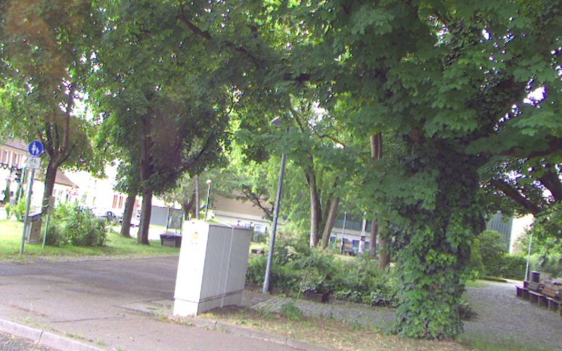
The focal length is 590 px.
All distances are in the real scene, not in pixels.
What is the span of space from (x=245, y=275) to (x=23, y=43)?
658cm

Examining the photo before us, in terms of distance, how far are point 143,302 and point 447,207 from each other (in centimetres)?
502

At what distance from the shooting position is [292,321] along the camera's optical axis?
8.82 m

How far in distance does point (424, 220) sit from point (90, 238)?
15.7m

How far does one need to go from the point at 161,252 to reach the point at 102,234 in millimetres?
3158

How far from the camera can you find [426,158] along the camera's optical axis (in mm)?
8232

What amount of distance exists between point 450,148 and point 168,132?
17033 mm

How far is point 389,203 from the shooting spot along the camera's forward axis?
8.22 metres

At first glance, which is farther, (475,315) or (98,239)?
(98,239)

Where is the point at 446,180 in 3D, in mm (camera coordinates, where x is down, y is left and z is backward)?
(86, -2329, -8625)

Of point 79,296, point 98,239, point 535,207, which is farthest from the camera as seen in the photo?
point 535,207

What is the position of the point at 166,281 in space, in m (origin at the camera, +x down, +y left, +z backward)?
(2.42, 2.73, -13.76)

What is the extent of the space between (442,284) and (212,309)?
3.36 m

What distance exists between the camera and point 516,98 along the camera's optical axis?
8457mm

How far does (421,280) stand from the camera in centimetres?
862

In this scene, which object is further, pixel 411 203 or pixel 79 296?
pixel 79 296

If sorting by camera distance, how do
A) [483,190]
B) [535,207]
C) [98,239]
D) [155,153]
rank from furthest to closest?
[535,207], [155,153], [98,239], [483,190]

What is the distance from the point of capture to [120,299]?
961 cm

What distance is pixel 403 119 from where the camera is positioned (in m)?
7.43

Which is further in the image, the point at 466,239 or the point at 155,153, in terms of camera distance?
the point at 155,153

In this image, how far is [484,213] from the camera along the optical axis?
8471 mm

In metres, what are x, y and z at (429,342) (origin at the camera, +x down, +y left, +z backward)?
(2.27, -2.08, -8.40)

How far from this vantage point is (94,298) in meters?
9.32
